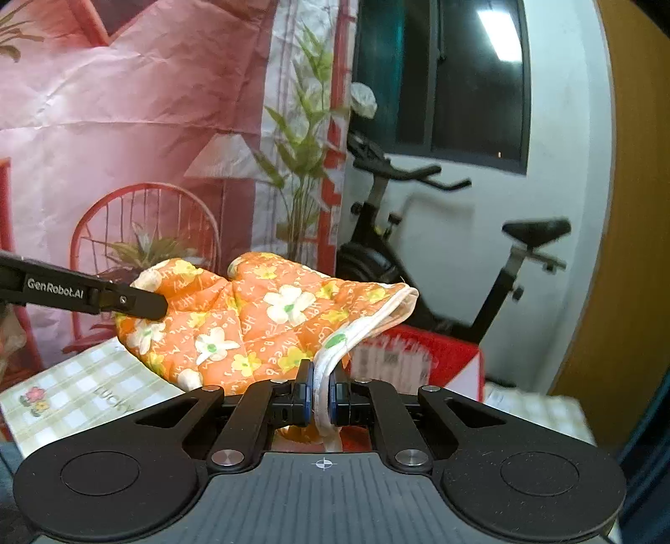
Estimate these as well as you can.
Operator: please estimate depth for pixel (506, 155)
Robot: 1121 millimeters
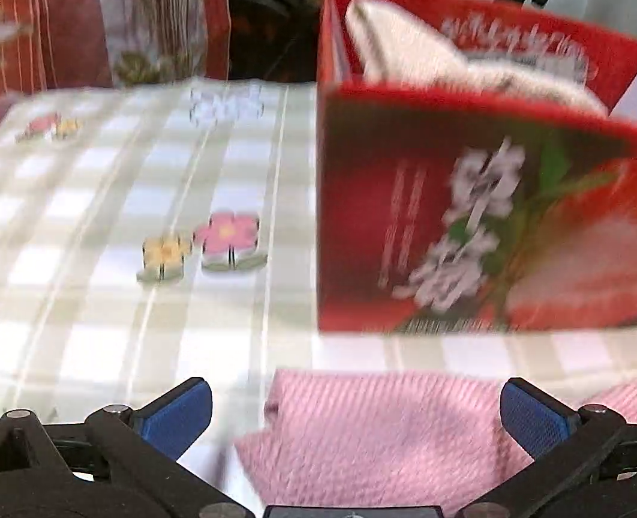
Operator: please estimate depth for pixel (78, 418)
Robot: 183 millimeters
